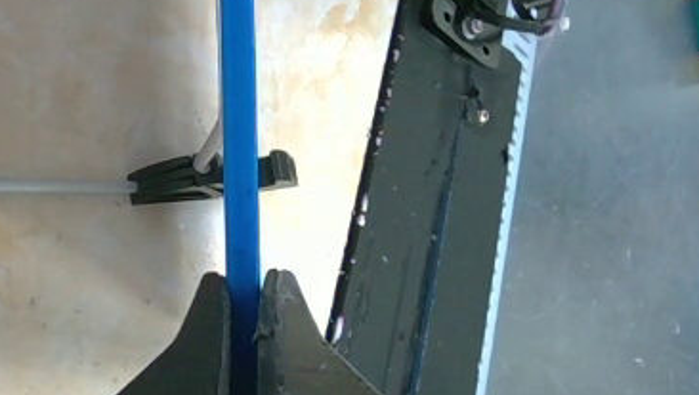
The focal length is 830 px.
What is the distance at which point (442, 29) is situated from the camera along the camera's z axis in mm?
488

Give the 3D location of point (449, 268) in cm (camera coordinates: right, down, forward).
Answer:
(5.5, 4.0, 48.0)

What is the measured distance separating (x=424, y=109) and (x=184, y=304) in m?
0.201

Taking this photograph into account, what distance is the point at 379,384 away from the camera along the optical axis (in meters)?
0.429

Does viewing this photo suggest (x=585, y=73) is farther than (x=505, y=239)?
Yes

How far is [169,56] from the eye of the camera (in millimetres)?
349

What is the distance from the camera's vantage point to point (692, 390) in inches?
28.26

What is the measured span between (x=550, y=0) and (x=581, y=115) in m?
0.087

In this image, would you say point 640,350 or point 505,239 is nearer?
point 505,239

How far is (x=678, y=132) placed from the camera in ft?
2.468

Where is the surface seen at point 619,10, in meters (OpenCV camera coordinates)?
(0.214, -0.151, 0.689)

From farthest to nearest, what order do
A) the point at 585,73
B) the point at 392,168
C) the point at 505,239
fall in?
the point at 585,73, the point at 505,239, the point at 392,168

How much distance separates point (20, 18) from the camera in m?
0.298

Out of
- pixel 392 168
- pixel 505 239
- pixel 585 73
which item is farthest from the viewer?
pixel 585 73

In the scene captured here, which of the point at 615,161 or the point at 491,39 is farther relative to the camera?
the point at 615,161

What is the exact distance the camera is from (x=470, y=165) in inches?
19.90

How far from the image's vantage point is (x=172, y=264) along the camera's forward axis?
1.122 feet

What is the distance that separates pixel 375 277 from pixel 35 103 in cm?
20.4

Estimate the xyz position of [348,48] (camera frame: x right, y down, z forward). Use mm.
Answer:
(-2, -79, 440)

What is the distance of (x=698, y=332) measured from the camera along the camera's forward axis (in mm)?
739

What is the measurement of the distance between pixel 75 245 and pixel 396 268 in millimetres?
192

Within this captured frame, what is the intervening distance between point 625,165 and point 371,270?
31.4cm

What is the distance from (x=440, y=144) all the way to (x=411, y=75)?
0.044 m
